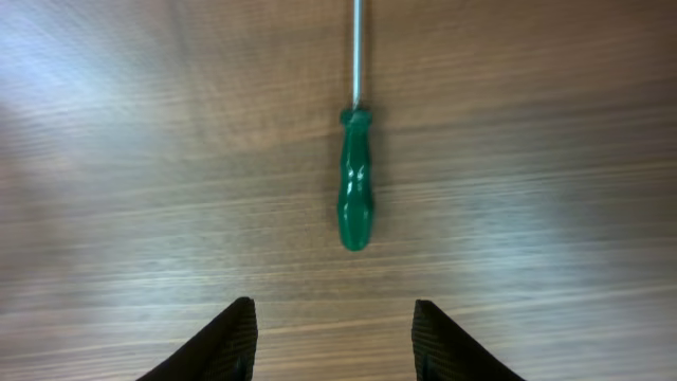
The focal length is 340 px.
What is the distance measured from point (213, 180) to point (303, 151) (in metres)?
0.052

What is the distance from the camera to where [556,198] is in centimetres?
18.5

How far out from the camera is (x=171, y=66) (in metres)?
0.163

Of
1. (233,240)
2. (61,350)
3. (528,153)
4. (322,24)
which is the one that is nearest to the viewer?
(322,24)

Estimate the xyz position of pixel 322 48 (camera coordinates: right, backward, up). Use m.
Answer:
(-0.006, -0.158, 0.065)

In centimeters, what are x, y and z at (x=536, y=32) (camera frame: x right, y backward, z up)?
(9.2, -15.5, 7.2)

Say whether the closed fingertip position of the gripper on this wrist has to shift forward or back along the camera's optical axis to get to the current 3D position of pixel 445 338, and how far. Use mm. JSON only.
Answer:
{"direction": "back", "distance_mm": 25}

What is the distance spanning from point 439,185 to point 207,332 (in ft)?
0.468

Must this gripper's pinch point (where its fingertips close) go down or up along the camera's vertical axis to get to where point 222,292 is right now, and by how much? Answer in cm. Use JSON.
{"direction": "down", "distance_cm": 2.9}

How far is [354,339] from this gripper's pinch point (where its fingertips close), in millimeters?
146

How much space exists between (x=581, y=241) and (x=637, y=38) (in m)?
0.107

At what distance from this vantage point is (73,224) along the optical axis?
0.197m

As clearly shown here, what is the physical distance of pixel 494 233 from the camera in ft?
0.637

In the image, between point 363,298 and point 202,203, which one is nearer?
point 202,203

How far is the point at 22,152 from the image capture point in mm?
181

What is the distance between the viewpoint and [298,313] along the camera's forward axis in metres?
0.218

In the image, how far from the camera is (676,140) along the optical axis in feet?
0.566

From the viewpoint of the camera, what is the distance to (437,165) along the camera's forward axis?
0.179m

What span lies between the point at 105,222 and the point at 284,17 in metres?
0.152

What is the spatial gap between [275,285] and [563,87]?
0.615ft

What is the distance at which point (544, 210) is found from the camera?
0.618ft

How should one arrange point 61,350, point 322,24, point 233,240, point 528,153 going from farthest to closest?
1. point 61,350
2. point 233,240
3. point 528,153
4. point 322,24

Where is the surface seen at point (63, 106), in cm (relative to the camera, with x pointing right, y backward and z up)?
(-13.7, -17.1, 4.2)

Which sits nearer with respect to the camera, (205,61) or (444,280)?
(205,61)

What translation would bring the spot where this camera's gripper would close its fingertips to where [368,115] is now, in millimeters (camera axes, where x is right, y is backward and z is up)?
(15, -63, 69)

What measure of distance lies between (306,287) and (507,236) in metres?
0.121
